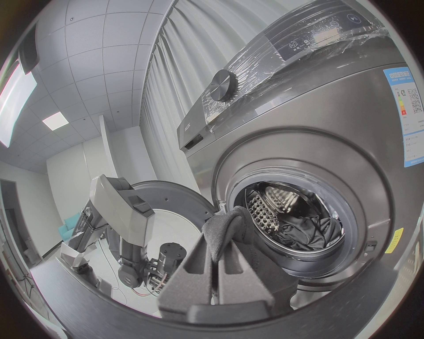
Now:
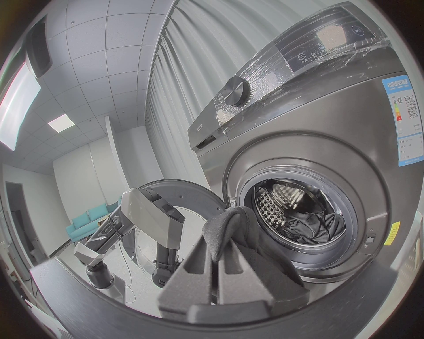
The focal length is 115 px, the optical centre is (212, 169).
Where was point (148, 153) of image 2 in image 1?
[142, 154]
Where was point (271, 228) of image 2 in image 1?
[264, 233]
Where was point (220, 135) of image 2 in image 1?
[208, 133]
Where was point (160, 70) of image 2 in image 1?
[155, 70]
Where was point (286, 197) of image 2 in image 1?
[279, 201]
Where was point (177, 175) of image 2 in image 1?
[171, 176]
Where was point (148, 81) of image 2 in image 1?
[144, 81]
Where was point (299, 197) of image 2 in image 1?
[293, 200]
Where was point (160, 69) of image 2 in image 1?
[156, 69]
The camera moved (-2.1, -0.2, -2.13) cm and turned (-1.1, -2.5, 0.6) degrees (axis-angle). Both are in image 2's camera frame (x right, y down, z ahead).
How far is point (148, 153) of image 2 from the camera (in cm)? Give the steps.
In image 1: (142, 154)
Lens distortion: too large to triangulate
Depth ≈ 388.4 cm
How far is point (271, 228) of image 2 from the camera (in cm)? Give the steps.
In image 1: (264, 233)
Lens distortion: too large to triangulate
Depth ≈ 38.2 cm
